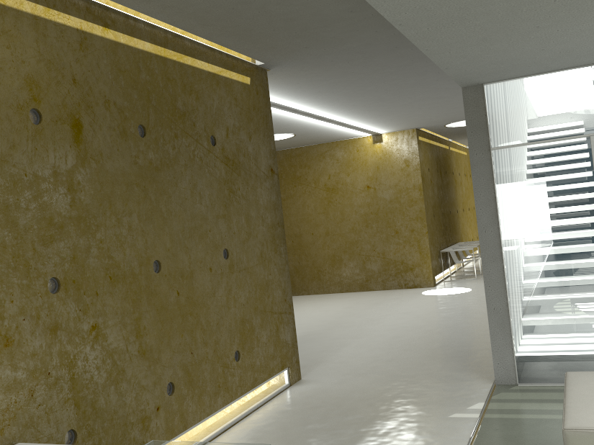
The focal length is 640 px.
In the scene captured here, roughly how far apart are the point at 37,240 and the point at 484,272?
3785 millimetres

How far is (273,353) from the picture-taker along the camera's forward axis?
625 cm

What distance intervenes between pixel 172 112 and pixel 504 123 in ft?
9.42

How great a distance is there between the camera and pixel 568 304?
546cm

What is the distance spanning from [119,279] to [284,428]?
75.8 inches

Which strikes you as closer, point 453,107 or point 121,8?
point 121,8

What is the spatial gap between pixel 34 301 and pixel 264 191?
311cm

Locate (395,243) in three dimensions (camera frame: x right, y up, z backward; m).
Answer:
(2.07, -0.43, -13.37)

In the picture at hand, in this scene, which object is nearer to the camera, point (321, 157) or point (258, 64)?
point (258, 64)

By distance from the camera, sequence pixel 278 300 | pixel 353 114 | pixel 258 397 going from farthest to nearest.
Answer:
pixel 353 114, pixel 278 300, pixel 258 397

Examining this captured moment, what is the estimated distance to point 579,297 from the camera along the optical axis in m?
5.42

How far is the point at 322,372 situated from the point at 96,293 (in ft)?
11.3

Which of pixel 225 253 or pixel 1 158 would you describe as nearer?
pixel 1 158

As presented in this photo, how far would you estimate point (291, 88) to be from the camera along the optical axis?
7850 mm

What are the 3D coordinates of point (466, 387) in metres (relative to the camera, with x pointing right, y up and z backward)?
(1.53, -1.49, -5.75)

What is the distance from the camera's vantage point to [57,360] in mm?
3758

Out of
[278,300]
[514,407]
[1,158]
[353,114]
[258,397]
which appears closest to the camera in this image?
[1,158]

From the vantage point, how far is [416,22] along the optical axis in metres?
3.56

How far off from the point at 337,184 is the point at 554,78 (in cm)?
853

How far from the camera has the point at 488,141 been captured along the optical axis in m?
5.66

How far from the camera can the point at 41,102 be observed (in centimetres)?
384

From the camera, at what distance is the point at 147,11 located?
15.3 feet

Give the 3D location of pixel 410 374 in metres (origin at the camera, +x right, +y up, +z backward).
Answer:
(1.14, -1.53, -6.43)
